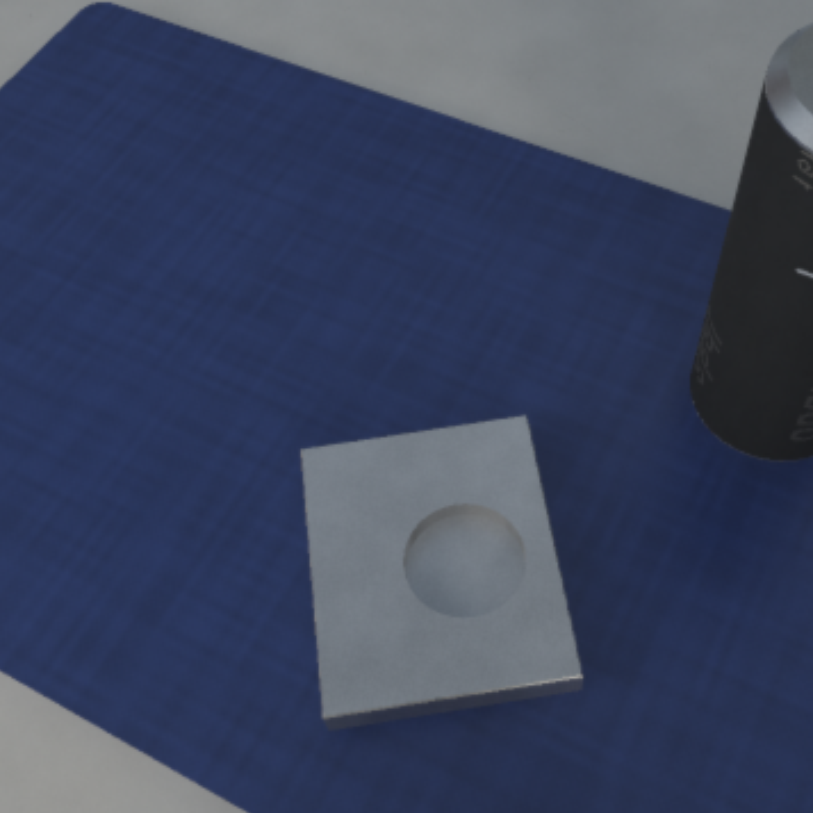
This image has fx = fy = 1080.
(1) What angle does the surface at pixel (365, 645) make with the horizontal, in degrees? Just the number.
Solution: 0
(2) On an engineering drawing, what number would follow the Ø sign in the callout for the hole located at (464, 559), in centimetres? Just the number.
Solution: 4
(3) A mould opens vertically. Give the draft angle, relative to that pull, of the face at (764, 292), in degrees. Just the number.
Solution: 0
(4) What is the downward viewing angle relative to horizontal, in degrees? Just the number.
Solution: 58
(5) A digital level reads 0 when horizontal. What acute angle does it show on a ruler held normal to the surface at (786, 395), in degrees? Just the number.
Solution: 0
